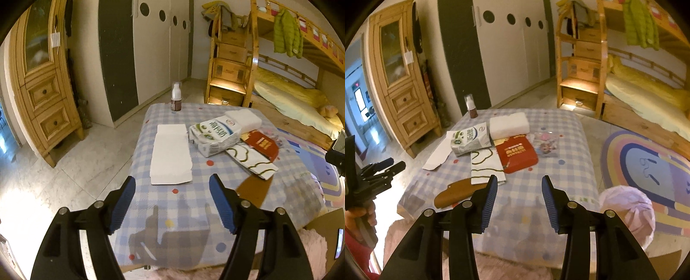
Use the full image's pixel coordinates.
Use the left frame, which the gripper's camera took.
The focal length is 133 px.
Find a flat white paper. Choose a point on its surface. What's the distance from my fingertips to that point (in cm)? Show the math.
Where the fingertips would meet: at (171, 180), depth ≈ 13.1 cm
Flat white paper: at (170, 154), depth ≈ 26.7 cm
Ahead = object depth - fingertip depth = 26.7 - 13.1 = 13.6 cm
Right of the fingertips ≈ -0.2 cm
Down from the fingertips ≈ -1.7 cm
Total distance = sqrt(ahead^2 + right^2 + down^2) = sqrt(13.6^2 + (-0.2)^2 + (-1.7)^2) = 13.7 cm
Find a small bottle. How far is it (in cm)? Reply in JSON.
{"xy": [176, 97], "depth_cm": 38.0}
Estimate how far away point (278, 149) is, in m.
0.256
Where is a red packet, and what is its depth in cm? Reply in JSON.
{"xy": [262, 143], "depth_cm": 26.8}
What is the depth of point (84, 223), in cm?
5.7
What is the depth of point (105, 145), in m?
0.927
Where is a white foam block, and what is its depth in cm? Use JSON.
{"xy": [246, 118], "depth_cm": 29.7}
